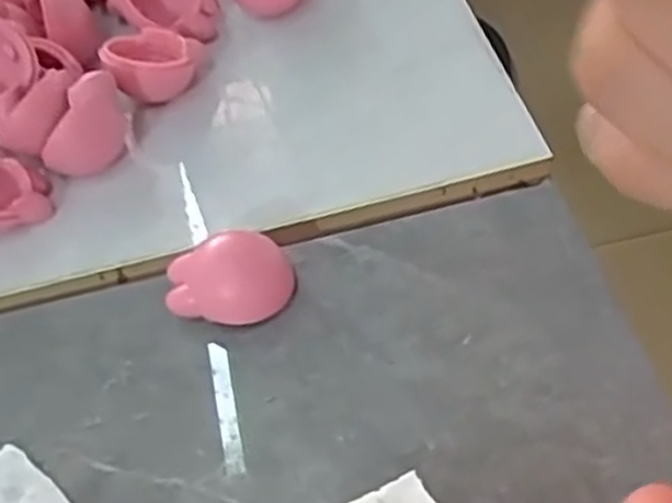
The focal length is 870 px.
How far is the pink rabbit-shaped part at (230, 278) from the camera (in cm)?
24.1
